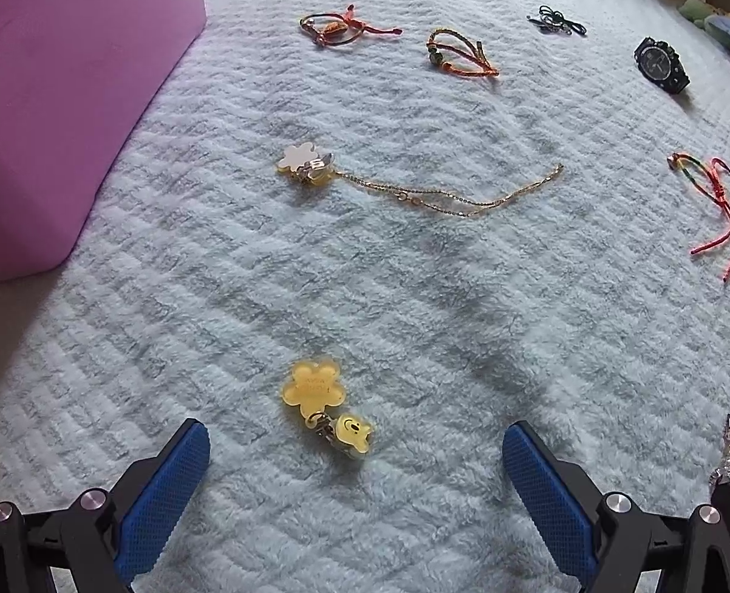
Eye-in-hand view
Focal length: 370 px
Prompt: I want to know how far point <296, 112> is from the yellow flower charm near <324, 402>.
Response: Just about 15.7 cm.

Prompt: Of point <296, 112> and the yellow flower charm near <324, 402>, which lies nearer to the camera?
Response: The yellow flower charm near <324, 402> is closer to the camera.

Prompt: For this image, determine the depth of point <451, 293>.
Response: Looks like 13.6 cm.

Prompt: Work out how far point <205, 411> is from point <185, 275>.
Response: Best guess: 5.8 cm.

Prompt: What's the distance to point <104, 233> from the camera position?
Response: The camera is 15.5 cm from point <104, 233>.

